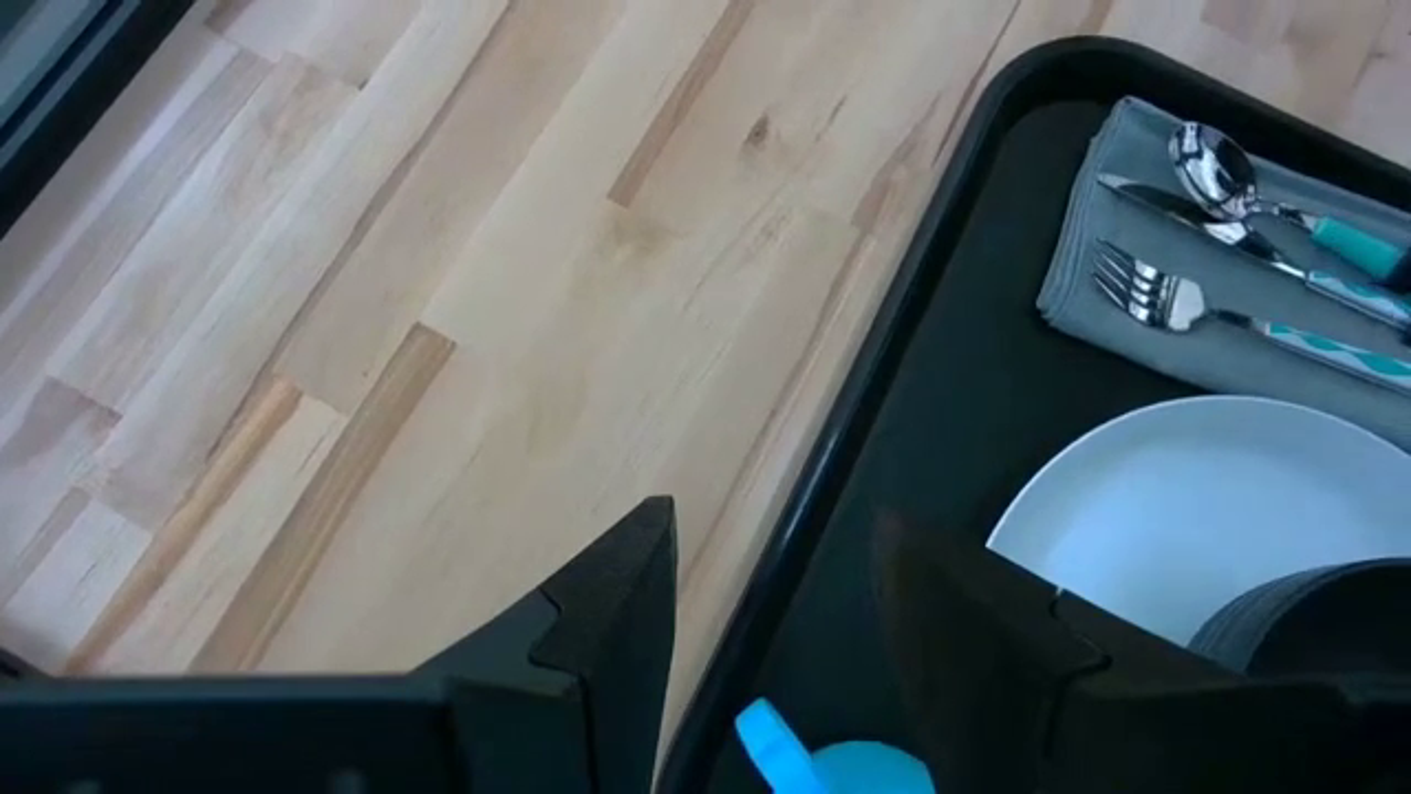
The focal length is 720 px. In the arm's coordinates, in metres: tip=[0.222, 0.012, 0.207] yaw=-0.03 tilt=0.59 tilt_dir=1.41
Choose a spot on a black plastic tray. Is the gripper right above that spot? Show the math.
Black plastic tray: pixel (927, 420)
Where the gripper would land: (696, 564)
Error right in the image ≈ 0.108 m
Error up in the image ≈ 0.065 m
Image right, in the arm's axes = (cos(yaw), sin(yaw)) = (cos(-0.03), sin(-0.03)) = (1.000, -0.030)
Image up, in the arm's axes = (-sin(yaw), cos(yaw)) = (0.030, 1.000)
Move = error right * image right + error up * image up = 0.108 * (1.000, -0.030) + 0.065 * (0.030, 1.000) = (0.110, 0.062) m
Goal = tip + move = (0.222, 0.012) + (0.110, 0.062) = (0.332, 0.074) m
Distance to move = sqrt(0.110^2 + 0.062^2) = 0.126 m
Lined up (within 0.02 m)? 0.126 >= 0.02, so no
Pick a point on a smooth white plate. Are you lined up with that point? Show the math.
Smooth white plate: pixel (1167, 497)
Where the gripper would land: (696, 564)
Error right in the image ≈ 0.217 m
Error up in the image ≈ 0.029 m
Image right, in the arm's axes = (cos(yaw), sin(yaw)) = (cos(-0.03), sin(-0.03)) = (1.000, -0.030)
Image up, in the arm's axes = (-sin(yaw), cos(yaw)) = (0.030, 1.000)
Move = error right * image right + error up * image up = 0.217 * (1.000, -0.030) + 0.029 * (0.030, 1.000) = (0.218, 0.022) m
Goal = tip + move = (0.222, 0.012) + (0.218, 0.022) = (0.440, 0.034) m
Distance to move = sqrt(0.218^2 + 0.022^2) = 0.219 m
Lined up (within 0.02 m)? 0.219 >= 0.02, so no
